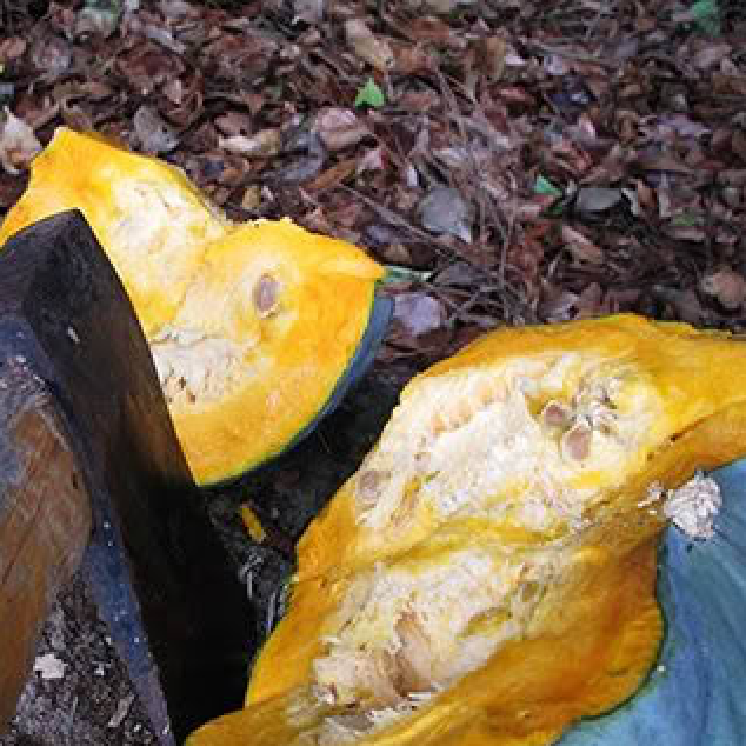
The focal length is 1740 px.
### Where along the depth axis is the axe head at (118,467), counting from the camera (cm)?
59.0 cm.

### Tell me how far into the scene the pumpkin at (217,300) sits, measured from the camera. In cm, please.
Close to 74.5 cm.

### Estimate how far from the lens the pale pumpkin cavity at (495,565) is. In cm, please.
Maybe 58.8 cm.

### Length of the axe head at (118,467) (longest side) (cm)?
Roughly 17.8 cm.

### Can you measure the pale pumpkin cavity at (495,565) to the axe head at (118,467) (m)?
That's roughly 0.132 m.

